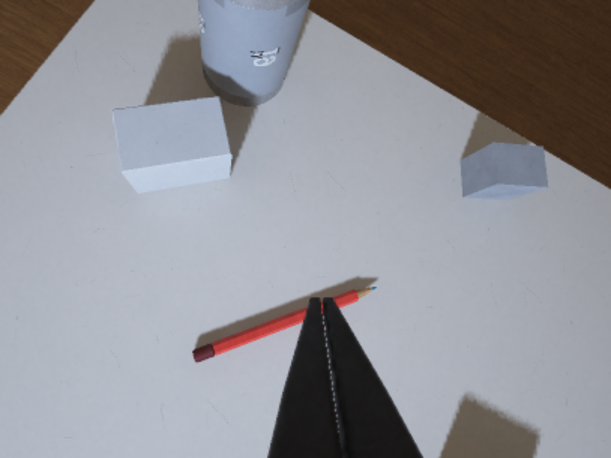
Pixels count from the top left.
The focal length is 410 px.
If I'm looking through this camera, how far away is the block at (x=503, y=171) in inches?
11.6 inches.
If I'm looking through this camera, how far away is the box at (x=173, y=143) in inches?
9.4 inches.
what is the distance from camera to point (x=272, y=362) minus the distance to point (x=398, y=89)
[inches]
-2.0 inches.
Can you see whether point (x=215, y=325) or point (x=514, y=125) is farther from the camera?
Point (x=514, y=125).
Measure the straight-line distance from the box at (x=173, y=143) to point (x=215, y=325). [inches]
4.8 inches.
